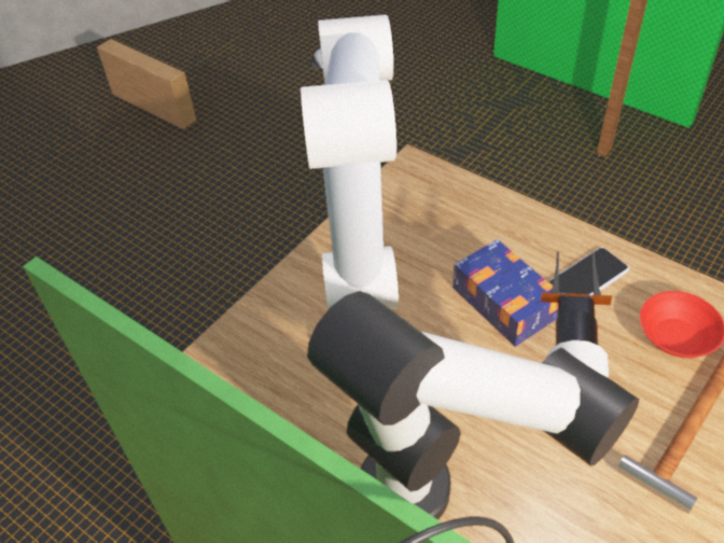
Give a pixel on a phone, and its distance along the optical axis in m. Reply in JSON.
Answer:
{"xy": [582, 273], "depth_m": 1.376}

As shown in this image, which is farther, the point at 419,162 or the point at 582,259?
the point at 419,162

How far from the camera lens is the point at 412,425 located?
0.914 meters

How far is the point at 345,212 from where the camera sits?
3.360 ft

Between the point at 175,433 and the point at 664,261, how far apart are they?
0.886 m

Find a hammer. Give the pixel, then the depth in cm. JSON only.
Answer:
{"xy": [685, 434], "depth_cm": 113.8}

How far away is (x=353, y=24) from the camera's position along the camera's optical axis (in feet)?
3.851

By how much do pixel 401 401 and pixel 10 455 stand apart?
172.8 cm

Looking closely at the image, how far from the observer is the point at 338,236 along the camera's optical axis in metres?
1.069

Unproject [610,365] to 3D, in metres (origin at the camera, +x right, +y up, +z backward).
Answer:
(0.397, -0.151, -1.254)

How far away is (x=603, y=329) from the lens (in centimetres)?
130.3

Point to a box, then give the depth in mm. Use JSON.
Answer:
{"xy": [504, 291], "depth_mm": 1284}

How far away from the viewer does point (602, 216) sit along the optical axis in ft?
8.793

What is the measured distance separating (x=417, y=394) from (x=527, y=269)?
543mm

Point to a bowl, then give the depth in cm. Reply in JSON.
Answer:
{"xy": [682, 324], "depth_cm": 129.6}

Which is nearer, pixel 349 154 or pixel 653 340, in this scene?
pixel 349 154

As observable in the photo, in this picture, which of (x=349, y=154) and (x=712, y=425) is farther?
(x=712, y=425)

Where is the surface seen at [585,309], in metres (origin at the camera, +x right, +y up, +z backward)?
(0.296, -0.051, -1.040)

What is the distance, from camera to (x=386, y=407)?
79.2 cm

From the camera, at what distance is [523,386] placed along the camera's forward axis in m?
0.877

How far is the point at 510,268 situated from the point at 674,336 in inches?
11.40
